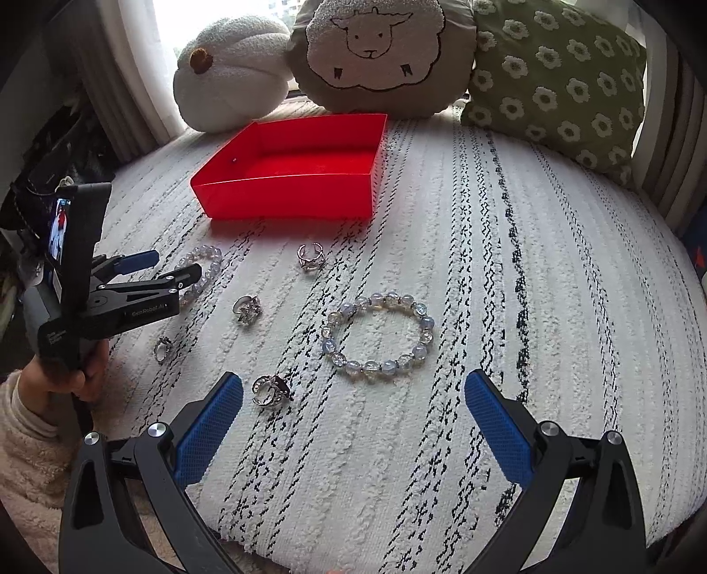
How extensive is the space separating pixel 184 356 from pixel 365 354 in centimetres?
14.7

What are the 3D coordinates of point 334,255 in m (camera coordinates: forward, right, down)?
(0.234, -0.015, -0.033)

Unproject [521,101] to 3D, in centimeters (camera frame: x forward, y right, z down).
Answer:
(30.4, 28.7, -32.5)

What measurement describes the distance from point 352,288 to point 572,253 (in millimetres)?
232

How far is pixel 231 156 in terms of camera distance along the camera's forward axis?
0.989 ft

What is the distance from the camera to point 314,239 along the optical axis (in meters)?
0.248

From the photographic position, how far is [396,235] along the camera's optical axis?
24.0cm

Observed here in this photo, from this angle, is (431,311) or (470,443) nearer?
(470,443)

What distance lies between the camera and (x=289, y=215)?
265mm

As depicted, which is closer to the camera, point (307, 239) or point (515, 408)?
point (515, 408)

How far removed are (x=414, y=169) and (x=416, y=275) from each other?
0.170m

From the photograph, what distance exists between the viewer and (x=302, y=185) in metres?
0.228

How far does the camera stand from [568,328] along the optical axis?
16.9cm

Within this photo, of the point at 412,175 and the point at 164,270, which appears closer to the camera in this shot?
the point at 164,270

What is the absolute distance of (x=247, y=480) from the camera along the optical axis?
133 mm

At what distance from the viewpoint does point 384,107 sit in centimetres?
39.7

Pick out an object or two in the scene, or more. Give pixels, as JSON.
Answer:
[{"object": "dark-stone silver ring", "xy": [271, 391]}]

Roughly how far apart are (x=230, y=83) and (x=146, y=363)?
0.528m
